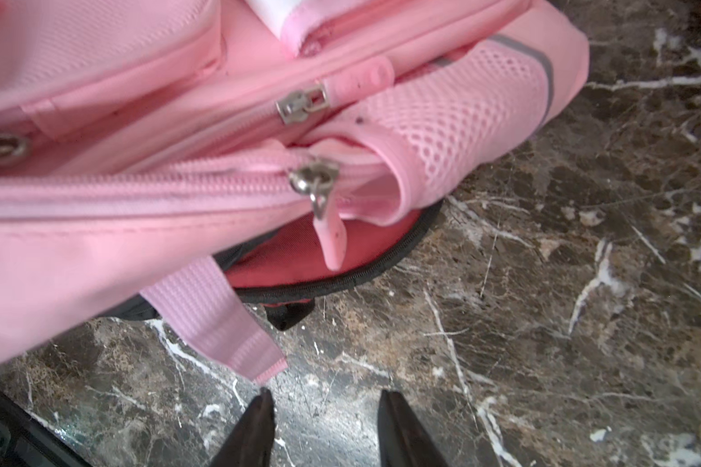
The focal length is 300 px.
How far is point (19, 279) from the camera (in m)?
0.07
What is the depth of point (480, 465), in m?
0.24
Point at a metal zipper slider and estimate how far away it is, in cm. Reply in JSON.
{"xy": [305, 101], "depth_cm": 11.5}
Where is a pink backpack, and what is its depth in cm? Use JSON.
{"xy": [135, 120], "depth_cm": 10.7}
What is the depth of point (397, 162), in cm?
9.0
